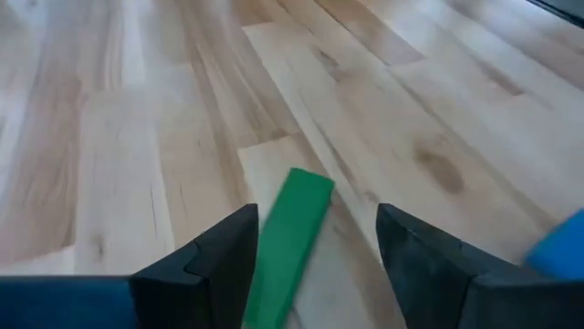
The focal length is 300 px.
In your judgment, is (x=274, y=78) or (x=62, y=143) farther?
(x=274, y=78)

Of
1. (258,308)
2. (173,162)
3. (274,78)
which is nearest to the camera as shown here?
(258,308)

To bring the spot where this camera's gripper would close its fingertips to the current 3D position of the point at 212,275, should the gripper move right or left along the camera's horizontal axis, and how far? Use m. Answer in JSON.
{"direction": "left", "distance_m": 0.027}

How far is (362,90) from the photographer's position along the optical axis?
0.718ft

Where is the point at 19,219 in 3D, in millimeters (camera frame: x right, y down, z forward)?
(-138, 26, 147)

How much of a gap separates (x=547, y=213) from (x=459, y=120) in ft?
0.249

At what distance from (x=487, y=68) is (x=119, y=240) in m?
0.290

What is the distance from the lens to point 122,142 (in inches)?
7.12

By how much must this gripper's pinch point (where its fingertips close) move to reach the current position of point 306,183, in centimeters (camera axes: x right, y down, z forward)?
(-0.4, -1.1, 4.0)

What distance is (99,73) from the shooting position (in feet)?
0.731

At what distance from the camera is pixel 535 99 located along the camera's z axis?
0.220 meters

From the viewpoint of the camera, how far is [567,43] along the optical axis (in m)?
0.273

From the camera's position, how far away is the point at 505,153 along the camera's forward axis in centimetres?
18.5

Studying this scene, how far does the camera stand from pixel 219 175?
167mm

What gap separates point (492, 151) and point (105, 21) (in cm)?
33.7

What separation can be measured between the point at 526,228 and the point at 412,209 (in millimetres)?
58

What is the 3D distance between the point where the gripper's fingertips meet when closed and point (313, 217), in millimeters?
29

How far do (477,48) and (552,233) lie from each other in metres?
0.196

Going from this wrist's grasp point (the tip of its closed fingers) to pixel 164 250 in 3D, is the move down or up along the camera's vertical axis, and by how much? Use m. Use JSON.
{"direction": "down", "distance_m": 0.021}

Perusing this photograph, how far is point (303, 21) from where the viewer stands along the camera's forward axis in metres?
0.282

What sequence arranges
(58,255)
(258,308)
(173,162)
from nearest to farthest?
(258,308) → (58,255) → (173,162)

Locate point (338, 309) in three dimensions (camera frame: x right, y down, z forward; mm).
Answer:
(19, 61, 126)

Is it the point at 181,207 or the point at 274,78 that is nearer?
the point at 181,207

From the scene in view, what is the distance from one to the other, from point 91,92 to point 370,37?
0.759 ft

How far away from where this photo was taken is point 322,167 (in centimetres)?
17.3

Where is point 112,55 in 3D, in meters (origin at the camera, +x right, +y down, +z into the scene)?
(-0.148, -0.091, 0.239)
